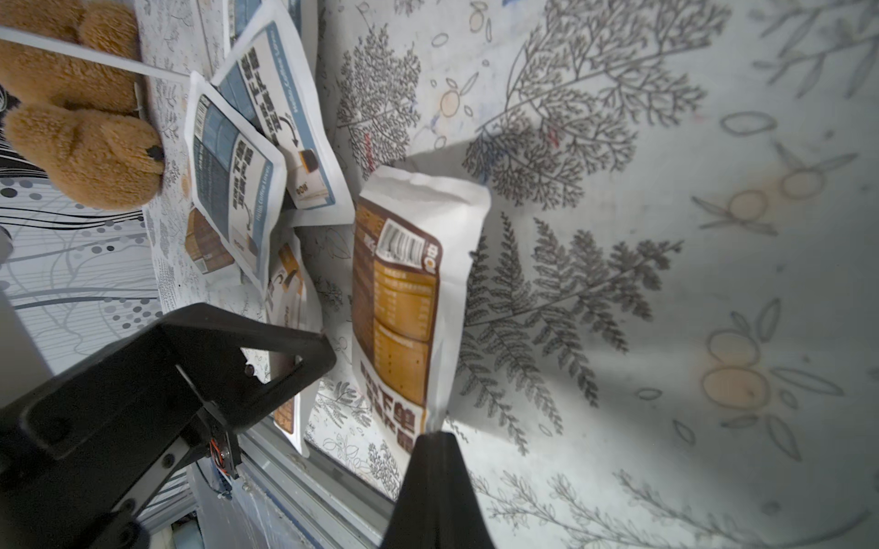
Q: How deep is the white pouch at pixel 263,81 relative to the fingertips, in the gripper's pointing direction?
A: 0.113 m
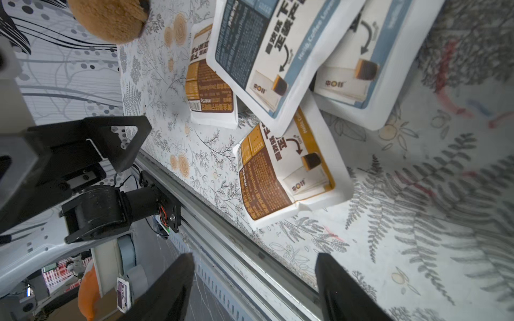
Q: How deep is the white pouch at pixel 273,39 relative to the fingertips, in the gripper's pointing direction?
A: 0.094 m
